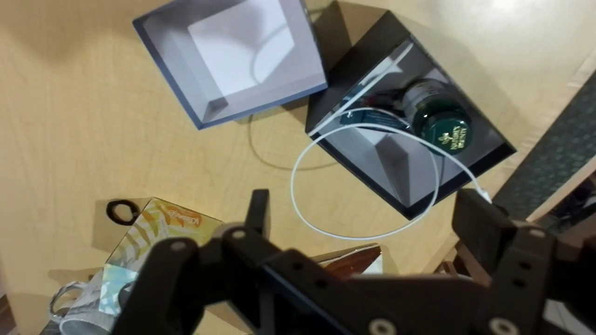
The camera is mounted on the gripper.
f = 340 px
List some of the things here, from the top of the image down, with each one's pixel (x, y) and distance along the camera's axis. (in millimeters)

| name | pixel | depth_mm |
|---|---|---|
| gray box lid | [224, 61] | 391 |
| green bottle | [435, 116] | 308 |
| black open box | [398, 168] | 436 |
| black hair tie | [111, 206] | 536 |

